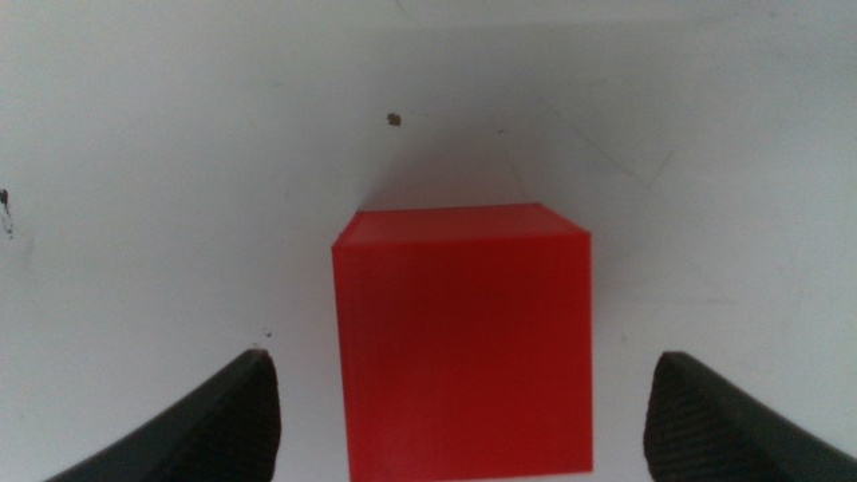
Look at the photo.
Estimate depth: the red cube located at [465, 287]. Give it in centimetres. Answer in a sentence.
From the viewpoint of this photo, the red cube located at [465, 287] is 11.5 cm away.
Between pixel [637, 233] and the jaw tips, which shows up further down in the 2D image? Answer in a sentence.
The jaw tips are further down in the 2D image.
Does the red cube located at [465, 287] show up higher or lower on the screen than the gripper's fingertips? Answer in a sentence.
In the camera image, the red cube located at [465, 287] appears higher than the gripper's fingertips.
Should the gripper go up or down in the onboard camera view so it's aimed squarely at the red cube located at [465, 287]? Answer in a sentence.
In the camera picture, the jaws need to travel toward the red cube located at [465, 287] by going up.
